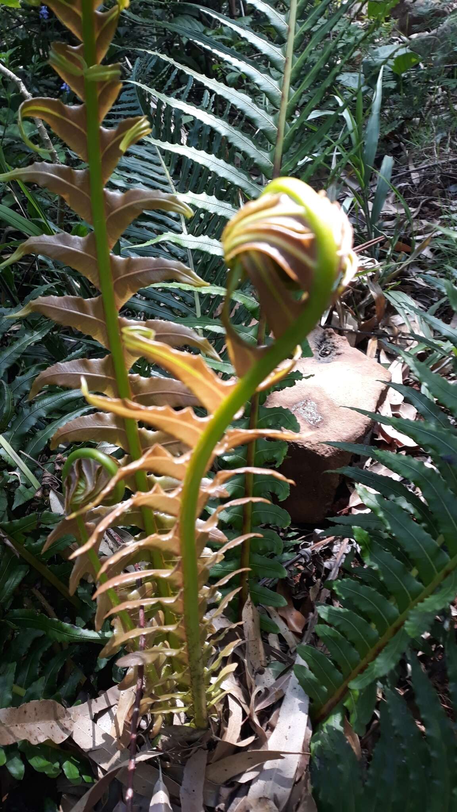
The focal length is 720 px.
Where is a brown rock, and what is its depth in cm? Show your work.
Position in the image: (327, 418)
Opposite edges: (301, 520), (346, 340)
Apparent size = √((346 − 301)² + (520 − 340)²) = 186 px
Actual size ≈ 23.4 cm
Depth = focal length × actual size / apparent size = 720 × 23.4 / 186 = 90.6 cm
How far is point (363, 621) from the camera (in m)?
0.578
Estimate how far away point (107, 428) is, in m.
0.527
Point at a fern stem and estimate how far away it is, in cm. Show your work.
Position in the image: (106, 264)
Opposite edges: (81, 0), (162, 593)
Apparent size = √((162 − 81)² + (593 − 0)²) = 599 px
Actual size ≈ 40.7 cm
Depth = focal length × actual size / apparent size = 720 × 40.7 / 599 = 48.9 cm
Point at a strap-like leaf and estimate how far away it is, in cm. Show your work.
Position in the image: (227, 95)
Opposite edges: (138, 48), (275, 127)
Apparent size = √((275 − 138)² + (127 − 48)²) = 158 px
Actual size ≈ 14.2 cm
Depth = focal length × actual size / apparent size = 720 × 14.2 / 158 = 64.7 cm
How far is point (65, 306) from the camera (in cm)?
50.5
